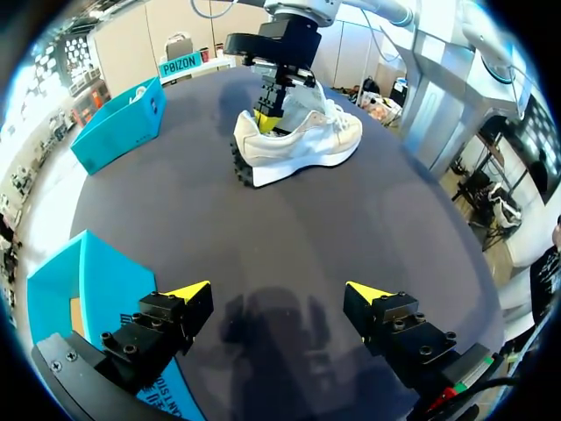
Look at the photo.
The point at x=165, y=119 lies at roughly 487 millimeters from the camera.
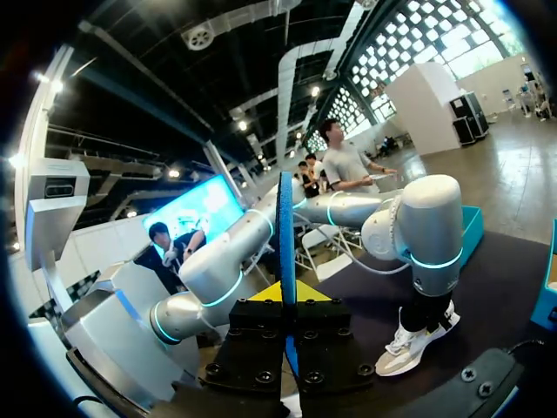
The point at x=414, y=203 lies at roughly 195 millimeters from the camera.
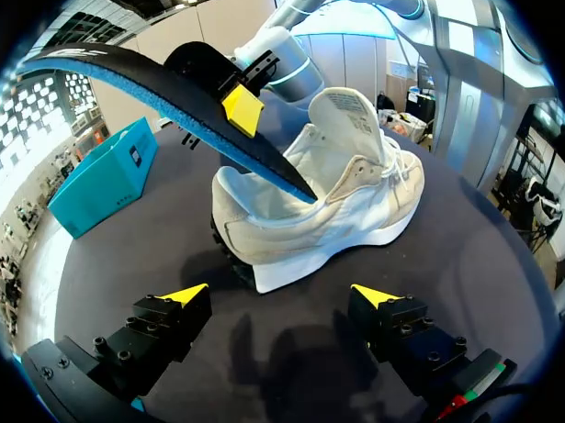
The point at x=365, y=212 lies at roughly 176 millimeters from the camera.
